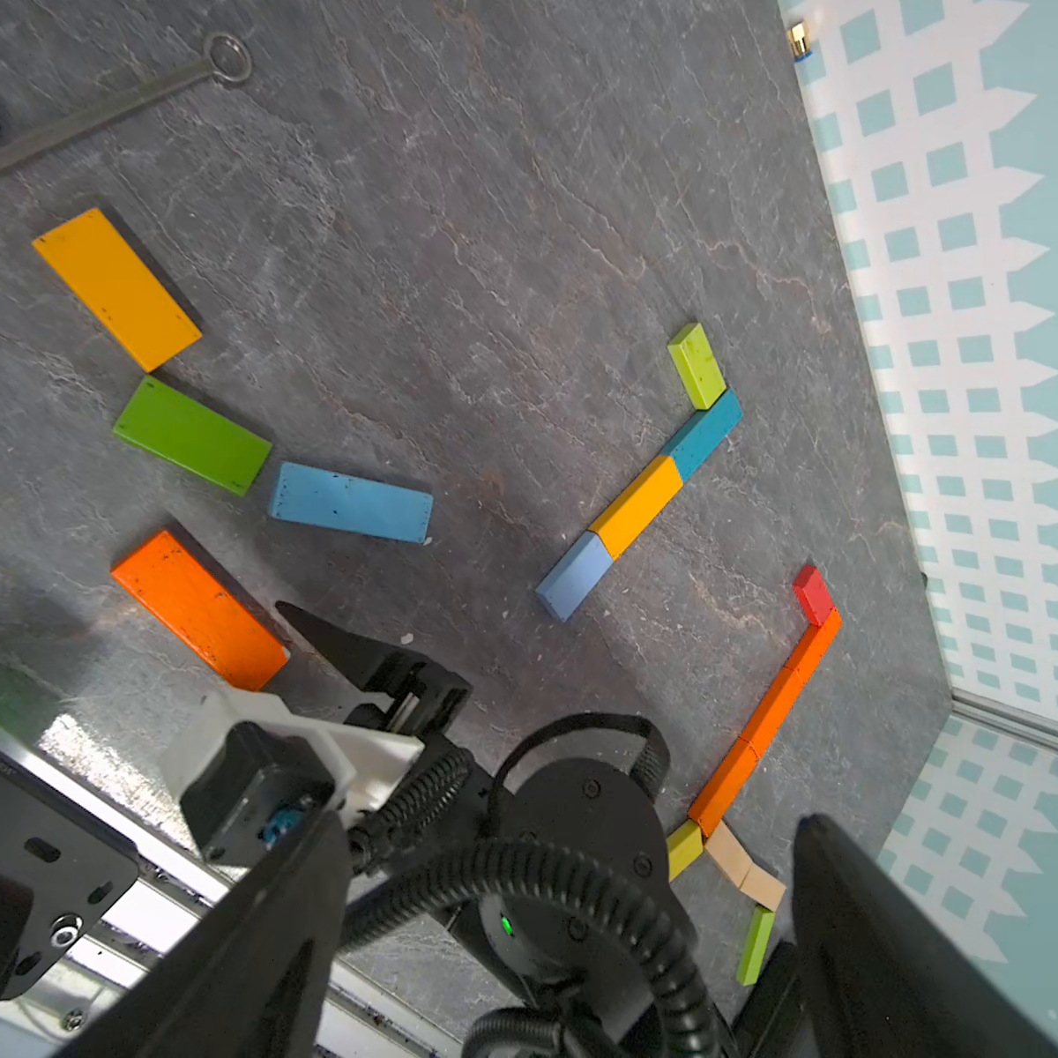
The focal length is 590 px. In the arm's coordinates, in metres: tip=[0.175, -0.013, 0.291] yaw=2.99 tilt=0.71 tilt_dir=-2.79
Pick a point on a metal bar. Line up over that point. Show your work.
Metal bar: at (77, 118)
Going straight down, the gripper lands at: (248, 546)
Offset right in the image ≈ -0.054 m
Offset up in the image ≈ 0.185 m
Image right, in the arm's axes = (cos(yaw), sin(yaw)) = (cos(2.99), sin(2.99)) = (-0.989, 0.151)
Image up, in the arm's axes = (-sin(yaw), cos(yaw)) = (-0.151, -0.989)
Move = offset right × image right + offset up × image up = -0.054 × (-0.989, 0.151) + 0.185 × (-0.151, -0.989) = (0.025, -0.191) m
Goal = tip + move = (0.175, -0.013) + (0.025, -0.191) = (0.200, -0.204) m
Length of the move = √(0.025² + (-0.191)²) = 0.193 m
Lined up before moving (within 0.02 m)? 0.193 ≥ 0.02, so no
